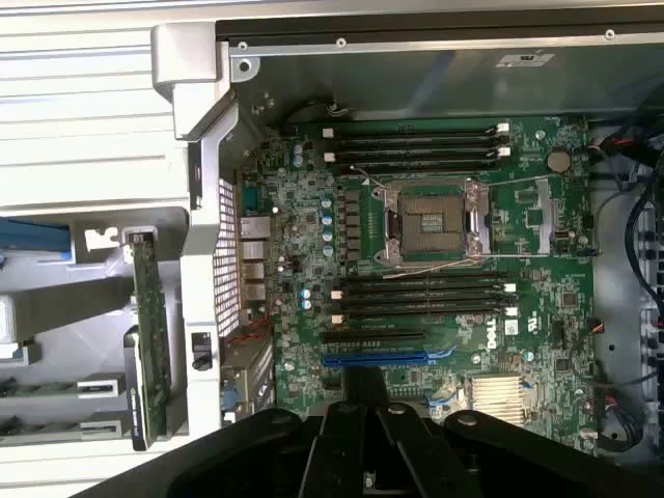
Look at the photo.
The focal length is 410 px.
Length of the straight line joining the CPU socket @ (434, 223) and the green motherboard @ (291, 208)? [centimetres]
About 13 centimetres

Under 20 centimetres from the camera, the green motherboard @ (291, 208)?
No

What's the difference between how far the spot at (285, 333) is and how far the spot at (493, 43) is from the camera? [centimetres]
About 14 centimetres

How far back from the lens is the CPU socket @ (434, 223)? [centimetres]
About 35 centimetres

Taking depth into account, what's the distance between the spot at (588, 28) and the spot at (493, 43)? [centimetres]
About 5 centimetres

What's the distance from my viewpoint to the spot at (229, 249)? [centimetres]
About 30 centimetres

